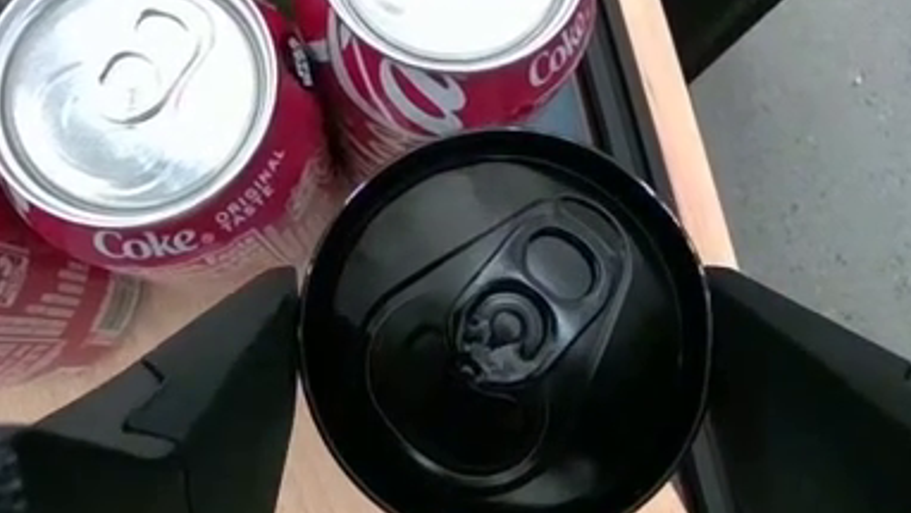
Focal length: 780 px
**Question:** From which side should air be blown at the red can at <146, 101> to move it away from the photo's middle, right or left?
**Answer:** right

**Question:** If the box drawn around the red can at <146, 101> is expanded until it covers the black-topped can at <506, 304> too, which vertical edge of the box stays where it was, the left or right one?
**Answer:** left

